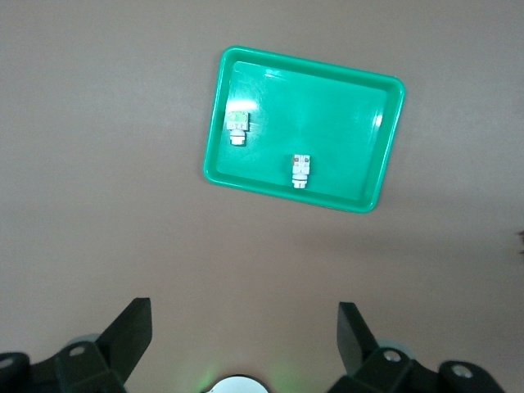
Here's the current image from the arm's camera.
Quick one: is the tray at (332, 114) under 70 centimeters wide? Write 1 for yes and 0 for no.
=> 1
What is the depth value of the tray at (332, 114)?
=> 60.0 centimeters.
